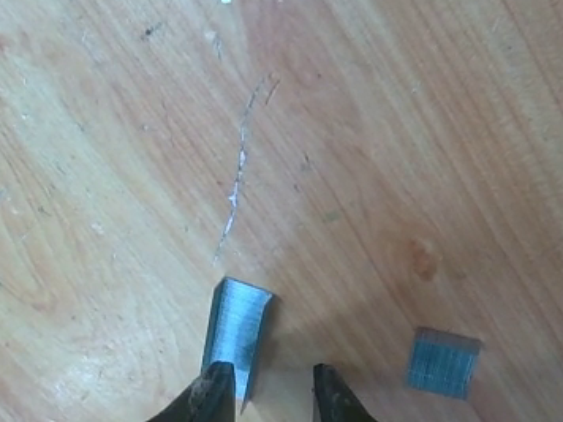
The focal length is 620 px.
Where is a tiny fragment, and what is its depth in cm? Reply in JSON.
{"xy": [442, 361], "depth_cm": 13.8}
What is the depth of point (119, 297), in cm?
15.9
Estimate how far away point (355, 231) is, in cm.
13.0
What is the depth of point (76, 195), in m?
0.147
